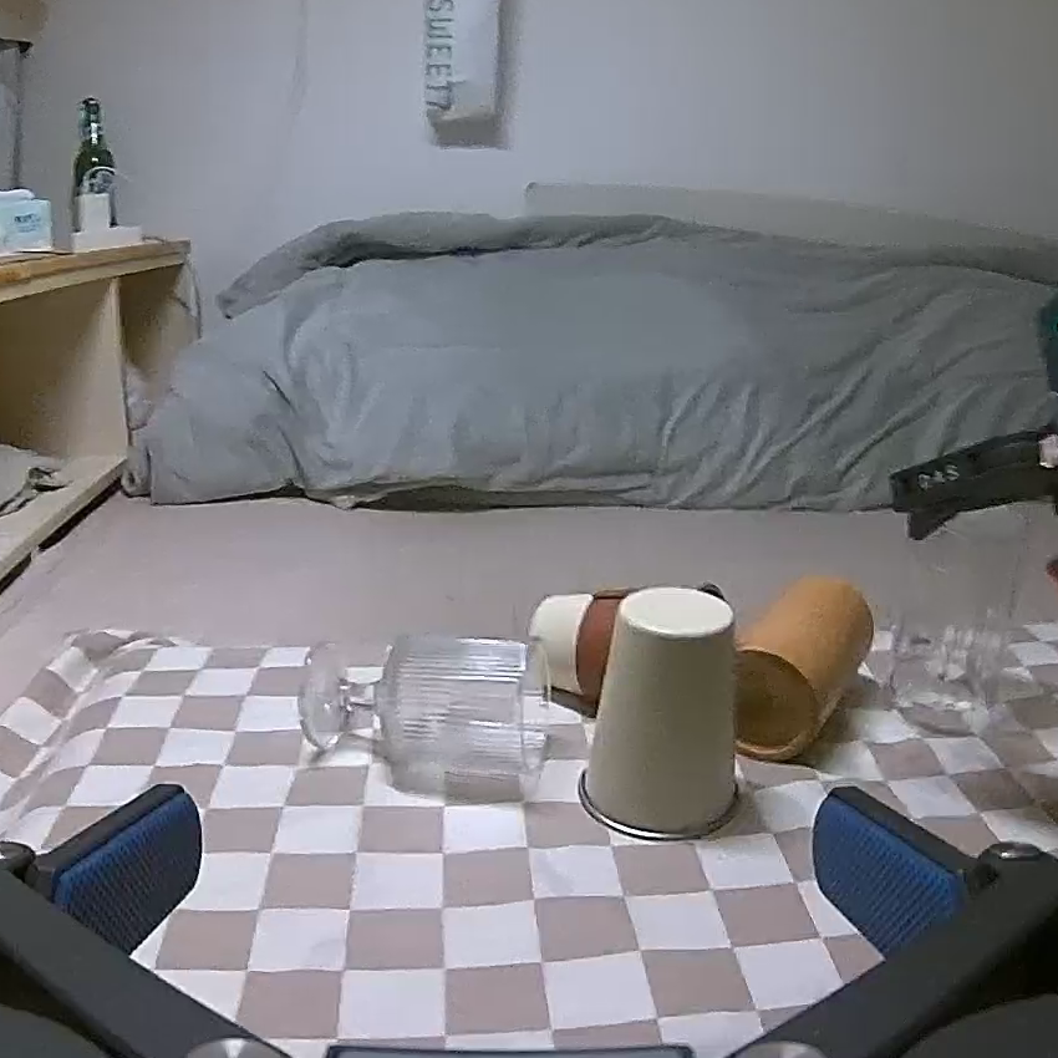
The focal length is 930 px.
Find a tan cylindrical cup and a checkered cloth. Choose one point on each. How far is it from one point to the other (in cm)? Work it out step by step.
Tan cylindrical cup: at (665, 744), depth ~ 41.9 cm
Checkered cloth: at (354, 908), depth ~ 37.8 cm
Gap across the image ~ 15.2 cm
Depth gap = 41.9 - 37.8 = 4.1 cm
Straight-line distance = sqrt(gap across the image**2 + depth gap**2) = sqrt(15.2**2 + 4.1**2) = 15.7 cm
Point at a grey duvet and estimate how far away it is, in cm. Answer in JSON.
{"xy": [436, 356], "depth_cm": 112.7}
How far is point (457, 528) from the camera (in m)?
1.061
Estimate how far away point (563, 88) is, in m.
1.342
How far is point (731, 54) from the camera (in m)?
1.326
